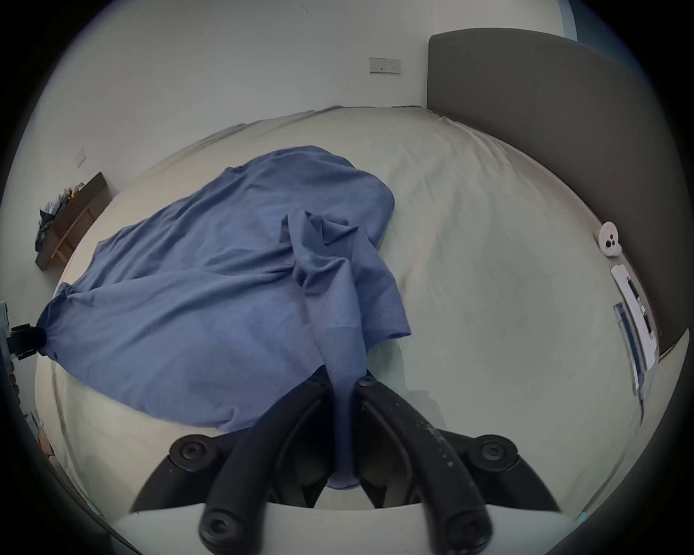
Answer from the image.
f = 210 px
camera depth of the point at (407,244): 19.3cm
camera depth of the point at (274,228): 19.2cm
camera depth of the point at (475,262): 17.6cm
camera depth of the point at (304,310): 14.5cm
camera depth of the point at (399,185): 26.1cm
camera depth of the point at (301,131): 51.3cm
